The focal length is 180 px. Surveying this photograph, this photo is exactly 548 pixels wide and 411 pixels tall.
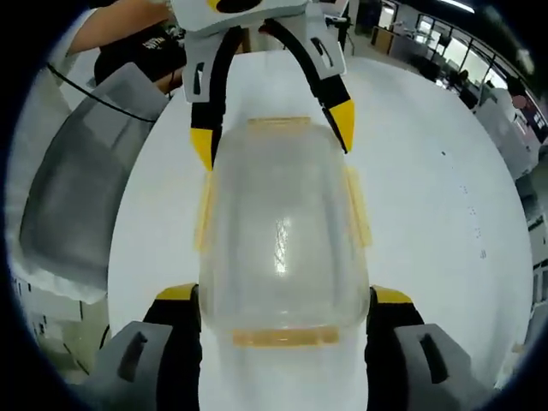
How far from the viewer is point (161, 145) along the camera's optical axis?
0.831 ft

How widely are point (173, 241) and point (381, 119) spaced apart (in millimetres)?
385

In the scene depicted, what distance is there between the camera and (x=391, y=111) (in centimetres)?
28.7

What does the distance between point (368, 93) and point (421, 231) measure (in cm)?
31.7

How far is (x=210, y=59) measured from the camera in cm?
9.5

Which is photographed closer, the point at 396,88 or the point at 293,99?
the point at 293,99

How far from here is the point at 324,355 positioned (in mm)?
131

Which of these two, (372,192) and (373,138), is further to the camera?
(373,138)

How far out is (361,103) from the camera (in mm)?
291

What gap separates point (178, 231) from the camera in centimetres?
18.9

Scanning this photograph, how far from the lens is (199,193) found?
210mm

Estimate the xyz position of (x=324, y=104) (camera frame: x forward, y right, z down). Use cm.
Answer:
(12.0, 3.4, -8.0)

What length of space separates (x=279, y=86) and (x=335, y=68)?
0.867 ft

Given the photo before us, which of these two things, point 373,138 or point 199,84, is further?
point 373,138

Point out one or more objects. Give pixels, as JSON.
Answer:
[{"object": "grey chair", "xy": [68, 196]}, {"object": "container", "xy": [277, 231]}]

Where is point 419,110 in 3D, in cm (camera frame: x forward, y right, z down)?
(30.6, 35.3, -24.9)

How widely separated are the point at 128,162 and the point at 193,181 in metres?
0.206

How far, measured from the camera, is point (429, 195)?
0.202m
